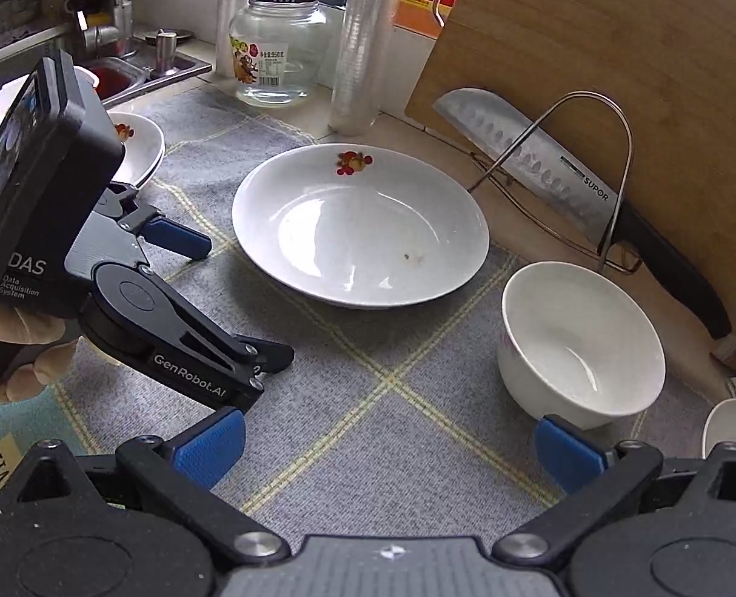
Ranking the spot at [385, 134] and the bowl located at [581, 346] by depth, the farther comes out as the spot at [385, 134].
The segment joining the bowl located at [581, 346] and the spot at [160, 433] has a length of 10.5 inches.
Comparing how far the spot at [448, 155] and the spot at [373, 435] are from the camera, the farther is the spot at [448, 155].
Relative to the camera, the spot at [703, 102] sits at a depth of 9.4 inches.
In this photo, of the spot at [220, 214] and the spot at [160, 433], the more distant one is the spot at [220, 214].
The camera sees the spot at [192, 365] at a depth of 6.5 inches.
